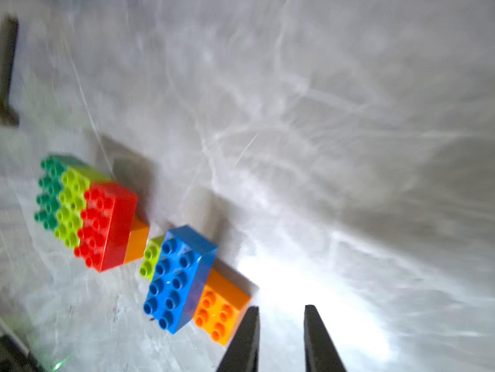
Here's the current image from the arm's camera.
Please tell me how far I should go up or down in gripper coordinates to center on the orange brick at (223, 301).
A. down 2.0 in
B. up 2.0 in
A. down 2.0 in
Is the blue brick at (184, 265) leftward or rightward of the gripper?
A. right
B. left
B. left
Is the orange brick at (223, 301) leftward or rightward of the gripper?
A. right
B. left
B. left
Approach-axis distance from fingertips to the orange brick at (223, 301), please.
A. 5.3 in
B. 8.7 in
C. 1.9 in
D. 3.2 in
C. 1.9 in
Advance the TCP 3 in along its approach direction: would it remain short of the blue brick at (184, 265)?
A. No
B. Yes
A. No
